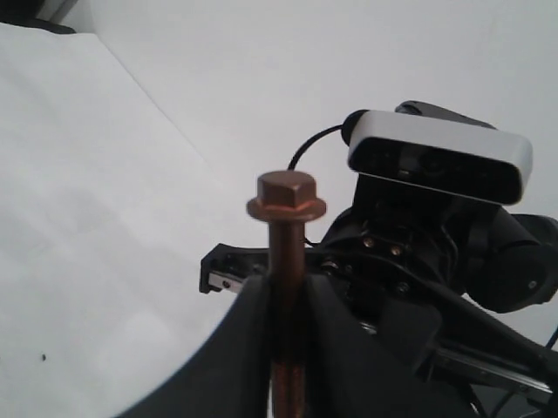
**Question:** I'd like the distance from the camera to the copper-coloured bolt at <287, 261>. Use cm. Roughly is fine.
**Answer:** 10 centimeters.

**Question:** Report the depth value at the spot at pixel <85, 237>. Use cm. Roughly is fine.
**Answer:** 41 centimeters.

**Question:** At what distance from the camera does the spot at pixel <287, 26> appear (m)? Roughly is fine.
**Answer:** 0.67 meters.

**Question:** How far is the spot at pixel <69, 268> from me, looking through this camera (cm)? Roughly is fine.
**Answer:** 37 centimeters.

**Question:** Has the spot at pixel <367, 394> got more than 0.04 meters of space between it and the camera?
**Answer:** Yes.

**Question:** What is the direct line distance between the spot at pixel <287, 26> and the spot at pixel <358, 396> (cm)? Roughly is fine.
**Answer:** 67 centimeters.

